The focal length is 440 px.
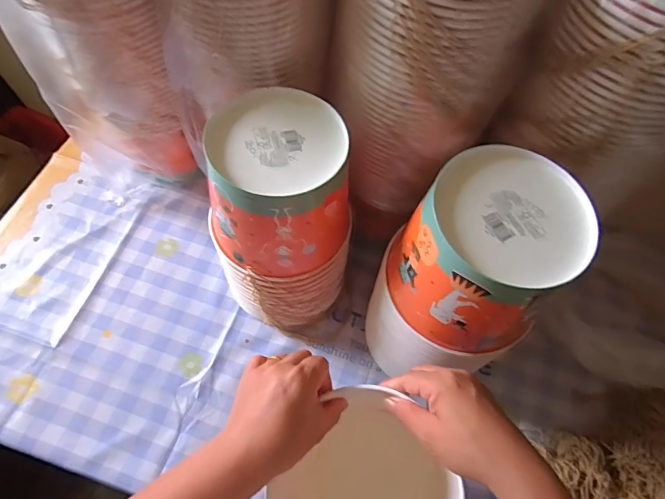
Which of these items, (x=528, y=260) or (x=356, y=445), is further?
(x=356, y=445)

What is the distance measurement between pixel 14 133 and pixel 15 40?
0.722m

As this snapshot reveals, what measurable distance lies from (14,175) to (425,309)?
1.005m

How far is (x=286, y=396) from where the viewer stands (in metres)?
0.349

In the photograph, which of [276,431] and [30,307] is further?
[30,307]

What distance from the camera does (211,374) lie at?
58.8 cm

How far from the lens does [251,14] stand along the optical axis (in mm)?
389

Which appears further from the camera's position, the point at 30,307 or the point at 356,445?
the point at 30,307

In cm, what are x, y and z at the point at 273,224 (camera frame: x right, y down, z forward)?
(-5.4, -2.3, 40.7)

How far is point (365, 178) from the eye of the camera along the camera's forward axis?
540 millimetres

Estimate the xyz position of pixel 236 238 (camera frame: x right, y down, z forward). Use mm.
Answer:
(-96, -11, 446)

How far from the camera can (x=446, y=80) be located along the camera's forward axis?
1.243ft

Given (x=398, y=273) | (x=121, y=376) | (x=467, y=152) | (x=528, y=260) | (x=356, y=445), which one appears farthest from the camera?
(x=121, y=376)

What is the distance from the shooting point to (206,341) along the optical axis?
61.2cm

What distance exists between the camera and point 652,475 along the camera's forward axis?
1.662 feet

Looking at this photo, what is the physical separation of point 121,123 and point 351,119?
1.057 ft

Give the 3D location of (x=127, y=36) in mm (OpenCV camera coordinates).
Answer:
(-225, -233, 489)

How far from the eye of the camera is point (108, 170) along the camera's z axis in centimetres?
69.5

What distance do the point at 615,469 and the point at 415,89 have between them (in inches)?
20.25

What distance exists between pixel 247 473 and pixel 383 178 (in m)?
0.332

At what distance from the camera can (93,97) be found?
55.4 cm

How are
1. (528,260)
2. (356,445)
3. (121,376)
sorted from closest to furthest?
(528,260) < (356,445) < (121,376)

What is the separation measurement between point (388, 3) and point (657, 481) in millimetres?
592
